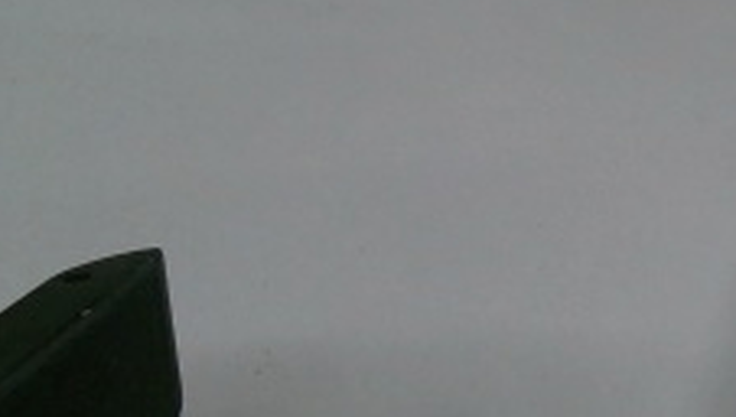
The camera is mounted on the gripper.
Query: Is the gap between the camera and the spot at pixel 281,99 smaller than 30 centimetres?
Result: yes
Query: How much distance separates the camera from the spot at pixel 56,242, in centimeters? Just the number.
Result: 17.0
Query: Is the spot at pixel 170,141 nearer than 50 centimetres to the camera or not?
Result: yes
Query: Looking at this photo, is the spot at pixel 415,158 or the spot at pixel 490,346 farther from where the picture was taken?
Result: spot at pixel 415,158
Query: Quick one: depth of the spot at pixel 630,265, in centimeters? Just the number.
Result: 18.9
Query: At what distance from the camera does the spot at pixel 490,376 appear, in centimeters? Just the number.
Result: 16.0
